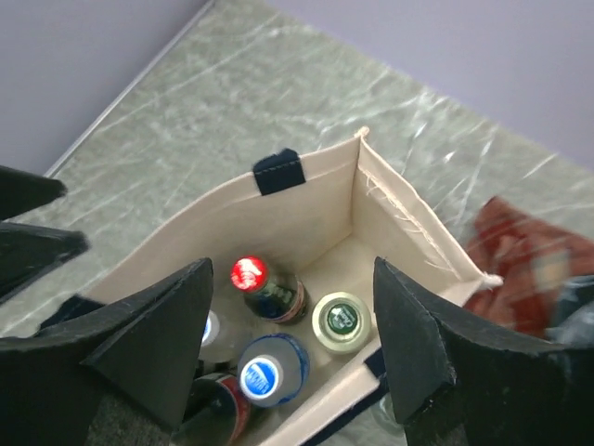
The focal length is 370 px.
How much reach is still needed along the approach axis to get level with the red-capped bottle at pixel column 277, row 297? A rough figure will do. 7cm more.
how much further forward from the fingertips to the blue-capped bottle at pixel column 273, row 367
A rough figure will do. It's 1cm.
In the direction the gripper is pointing, how far off is the red plaid cloth at pixel column 535, row 255? A rough figure will do. 18cm from the fingertips.
